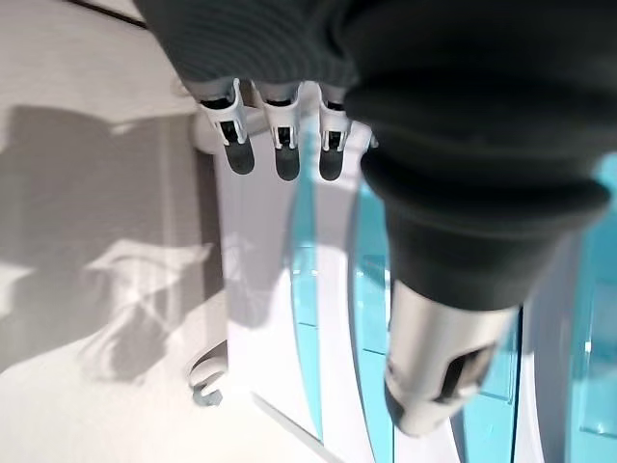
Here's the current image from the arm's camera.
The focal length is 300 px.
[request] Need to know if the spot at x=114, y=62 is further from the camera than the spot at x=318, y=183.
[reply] Yes
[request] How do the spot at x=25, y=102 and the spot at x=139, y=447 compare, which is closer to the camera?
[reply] The spot at x=25, y=102
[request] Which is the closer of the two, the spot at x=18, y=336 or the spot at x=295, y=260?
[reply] The spot at x=295, y=260
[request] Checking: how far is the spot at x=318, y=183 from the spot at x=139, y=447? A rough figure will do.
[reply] 72 cm
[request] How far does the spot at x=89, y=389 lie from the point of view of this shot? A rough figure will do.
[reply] 61 cm
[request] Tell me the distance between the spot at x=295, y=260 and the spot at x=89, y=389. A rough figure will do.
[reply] 53 cm
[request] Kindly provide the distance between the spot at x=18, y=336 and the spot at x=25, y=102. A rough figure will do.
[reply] 41 cm
